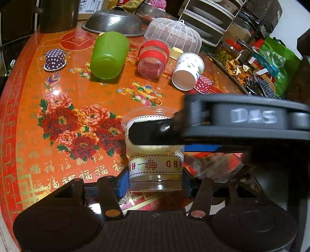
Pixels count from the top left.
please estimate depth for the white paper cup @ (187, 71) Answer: It's about 256 mm away.
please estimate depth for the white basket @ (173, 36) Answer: It's about 379 mm away.
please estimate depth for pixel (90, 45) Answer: It's about 296 mm away.
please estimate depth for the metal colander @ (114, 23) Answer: It's about 355 mm away.
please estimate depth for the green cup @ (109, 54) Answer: It's about 197 mm away.
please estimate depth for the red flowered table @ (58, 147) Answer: It's about 149 mm away.
